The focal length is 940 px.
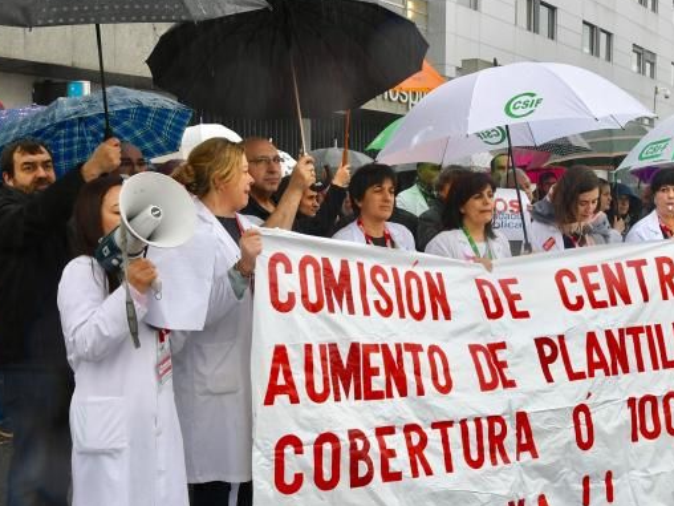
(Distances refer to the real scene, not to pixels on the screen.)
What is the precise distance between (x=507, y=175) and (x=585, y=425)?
24.8 feet

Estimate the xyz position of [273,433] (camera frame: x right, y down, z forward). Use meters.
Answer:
(-0.22, 0.65, 3.37)

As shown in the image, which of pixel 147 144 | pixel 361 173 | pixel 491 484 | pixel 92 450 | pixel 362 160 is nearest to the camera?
pixel 92 450

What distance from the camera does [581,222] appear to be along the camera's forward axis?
5.46 meters

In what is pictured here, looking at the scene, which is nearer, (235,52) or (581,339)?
(581,339)

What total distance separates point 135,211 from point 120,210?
0.33 ft

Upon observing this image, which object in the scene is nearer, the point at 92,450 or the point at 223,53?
the point at 92,450

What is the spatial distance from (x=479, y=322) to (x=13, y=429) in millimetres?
1936

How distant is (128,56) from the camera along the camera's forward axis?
15229 millimetres

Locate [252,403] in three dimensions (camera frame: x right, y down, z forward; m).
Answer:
(-0.30, 0.54, 3.38)

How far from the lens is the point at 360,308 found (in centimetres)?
366

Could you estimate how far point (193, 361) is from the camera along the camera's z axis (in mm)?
3589

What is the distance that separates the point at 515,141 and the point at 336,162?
5.99ft

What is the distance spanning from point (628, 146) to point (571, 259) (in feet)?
35.9

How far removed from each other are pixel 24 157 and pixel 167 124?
200 centimetres

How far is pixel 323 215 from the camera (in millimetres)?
4826

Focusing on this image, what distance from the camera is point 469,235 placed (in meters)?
4.80

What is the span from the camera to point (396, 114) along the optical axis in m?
22.4

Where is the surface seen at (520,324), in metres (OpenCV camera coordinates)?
(0.79, 0.31, 4.00)

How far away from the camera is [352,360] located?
358cm

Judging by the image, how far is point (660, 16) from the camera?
44089 mm

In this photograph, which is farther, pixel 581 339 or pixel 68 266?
pixel 581 339

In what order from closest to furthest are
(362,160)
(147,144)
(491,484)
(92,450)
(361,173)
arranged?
(92,450) → (491,484) → (361,173) → (147,144) → (362,160)
